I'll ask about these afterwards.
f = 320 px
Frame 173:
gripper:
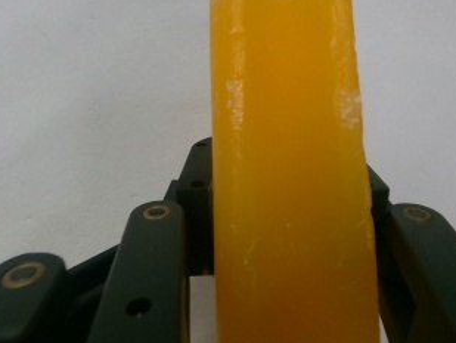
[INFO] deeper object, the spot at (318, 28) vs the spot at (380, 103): the spot at (380, 103)
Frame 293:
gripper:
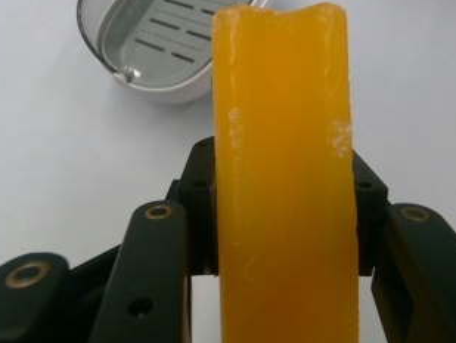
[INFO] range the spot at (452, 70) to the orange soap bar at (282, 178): 8.2 inches
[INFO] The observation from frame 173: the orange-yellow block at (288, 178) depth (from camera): 2.9 inches
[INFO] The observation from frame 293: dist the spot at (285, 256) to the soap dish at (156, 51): 5.8 inches
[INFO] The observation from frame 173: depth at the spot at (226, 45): 3.0 inches
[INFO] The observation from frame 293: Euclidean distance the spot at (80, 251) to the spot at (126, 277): 6.8 inches
